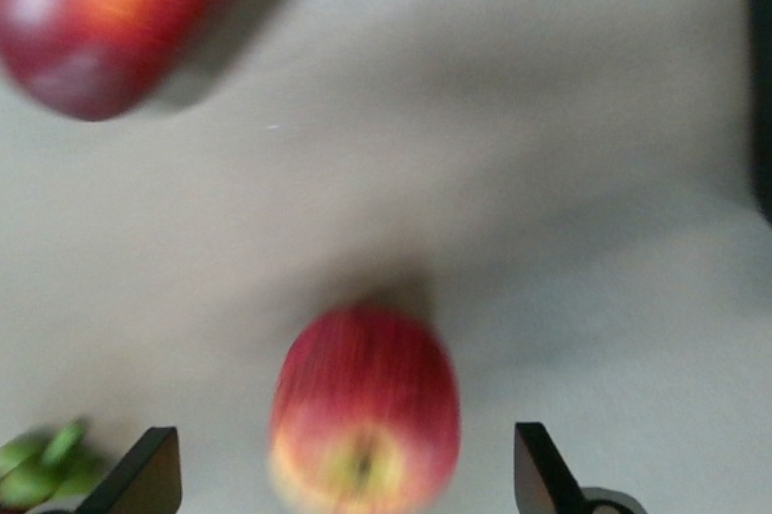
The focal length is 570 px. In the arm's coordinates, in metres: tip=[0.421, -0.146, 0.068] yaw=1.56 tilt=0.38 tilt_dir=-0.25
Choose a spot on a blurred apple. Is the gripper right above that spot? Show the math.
Blurred apple: at (366, 418)
Going straight down, the gripper lands at: (361, 381)
Error right in the image ≈ 0.003 m
Error up in the image ≈ -0.007 m
Image right, in the arm's axes = (cos(yaw), sin(yaw)) = (cos(1.56), sin(1.56)) = (0.011, 1.000)
Image up, in the arm's axes = (-sin(yaw), cos(yaw)) = (-1.000, 0.011)
Move = error right * image right + error up * image up = 0.003 * (0.011, 1.000) + (-0.007) * (-1.000, 0.011) = (0.007, 0.003) m
Goal = tip + move = (0.421, -0.146) + (0.007, 0.003) = (0.428, -0.143) m
Distance to move = sqrt(0.007^2 + 0.003^2) = 0.008 m
Lined up (within 0.02 m)? 0.008 < 0.02, so yes
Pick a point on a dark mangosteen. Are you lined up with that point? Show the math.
Dark mangosteen: at (16, 489)
Going straight down, the gripper lands at: (361, 381)
Error right in the image ≈ -0.159 m
Error up in the image ≈ -0.085 m
Image right, in the arm's axes = (cos(yaw), sin(yaw)) = (cos(1.56), sin(1.56)) = (0.011, 1.000)
Image up, in the arm's axes = (-sin(yaw), cos(yaw)) = (-1.000, 0.011)
Move = error right * image right + error up * image up = -0.159 * (0.011, 1.000) + (-0.085) * (-1.000, 0.011) = (0.083, -0.160) m
Goal = tip + move = (0.421, -0.146) + (0.083, -0.160) = (0.504, -0.306) m
Distance to move = sqrt(0.083^2 + (-0.160)^2) = 0.180 m
Lined up (within 0.02 m)? 0.180 >= 0.02, so no
